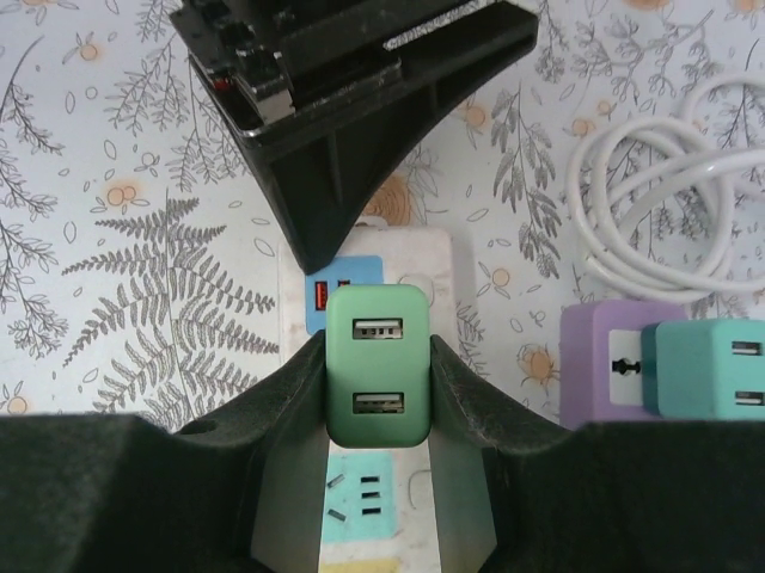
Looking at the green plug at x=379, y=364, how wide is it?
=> Looks like 27 millimeters.
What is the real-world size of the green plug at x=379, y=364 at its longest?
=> Roughly 41 millimeters at its longest.
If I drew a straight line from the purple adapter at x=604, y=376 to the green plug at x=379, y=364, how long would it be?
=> About 139 millimeters.
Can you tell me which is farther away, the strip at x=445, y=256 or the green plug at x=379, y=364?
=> The strip is farther.
